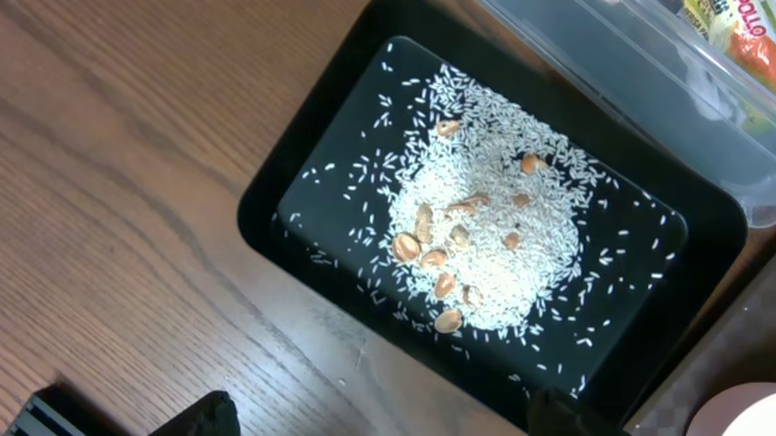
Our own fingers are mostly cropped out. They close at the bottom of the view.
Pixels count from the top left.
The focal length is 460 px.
For alignment with the black tray seen at (636,350), what lateral step should the arm take? Report lengths in centimetres. Round it. It's 17 cm right.
How much distance separates the camera from the black tray seen at (636,350)? Report lengths in centimetres. Round it. 30 cm, roughly.
